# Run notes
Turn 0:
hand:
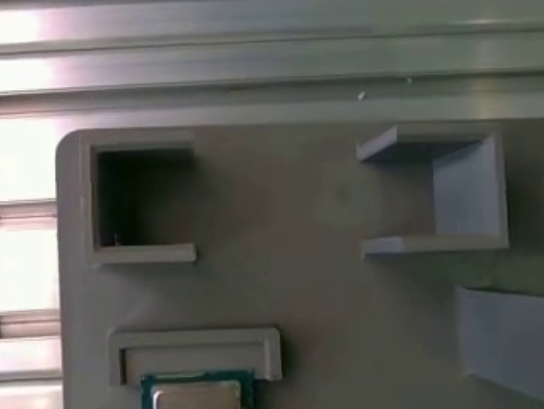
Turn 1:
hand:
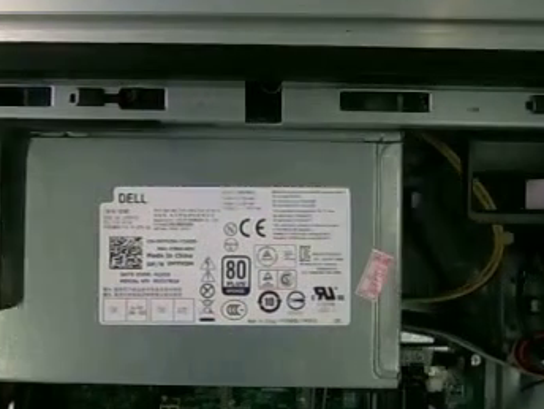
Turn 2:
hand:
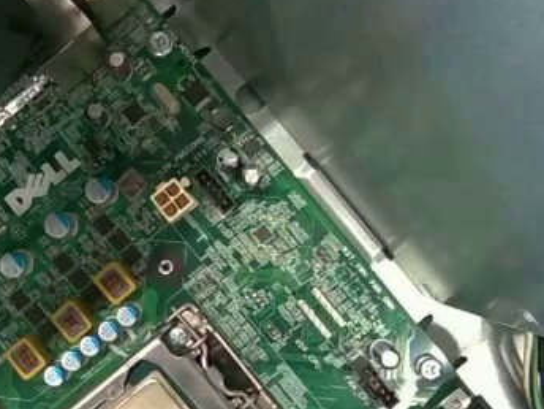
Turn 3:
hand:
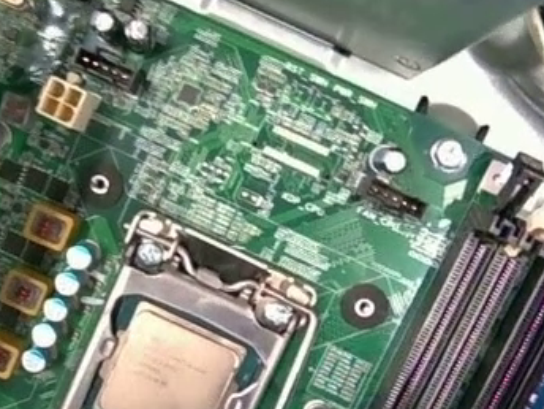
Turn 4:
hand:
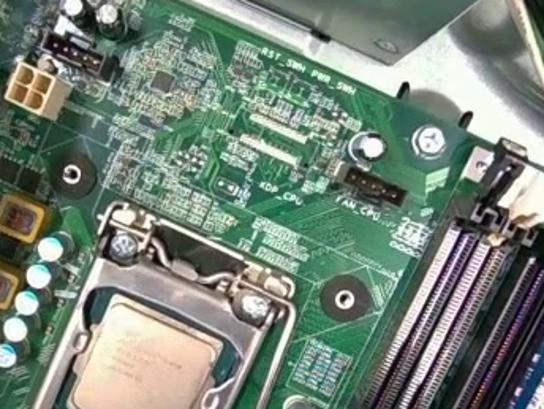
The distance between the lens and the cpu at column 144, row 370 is 15.1 centimeters.
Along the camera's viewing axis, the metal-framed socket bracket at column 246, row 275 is 15.6 centimeters out.
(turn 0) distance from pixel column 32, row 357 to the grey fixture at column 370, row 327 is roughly 12.3 centimeters
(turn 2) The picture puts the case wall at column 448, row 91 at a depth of 9.5 centimeters.
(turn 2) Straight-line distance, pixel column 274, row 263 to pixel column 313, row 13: 9.8 centimeters.
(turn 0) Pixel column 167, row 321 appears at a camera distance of 21.7 centimeters.
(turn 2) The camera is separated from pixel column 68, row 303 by 18.6 centimeters.
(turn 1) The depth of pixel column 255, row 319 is 19.4 centimeters.
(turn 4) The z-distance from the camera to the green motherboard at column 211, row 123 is 15.7 centimeters.
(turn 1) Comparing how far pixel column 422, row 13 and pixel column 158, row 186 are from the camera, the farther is pixel column 422, row 13.
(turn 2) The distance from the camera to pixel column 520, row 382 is 21.2 centimeters.
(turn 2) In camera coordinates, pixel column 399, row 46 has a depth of 9.8 centimeters.
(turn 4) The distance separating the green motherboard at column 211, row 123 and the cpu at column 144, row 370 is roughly 6.4 centimeters.
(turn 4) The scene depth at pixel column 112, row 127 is 15.6 centimeters.
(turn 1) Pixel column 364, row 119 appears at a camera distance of 19.3 centimeters.
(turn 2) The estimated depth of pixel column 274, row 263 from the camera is 20.0 centimeters.
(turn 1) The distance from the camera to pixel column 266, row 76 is 18.8 centimeters.
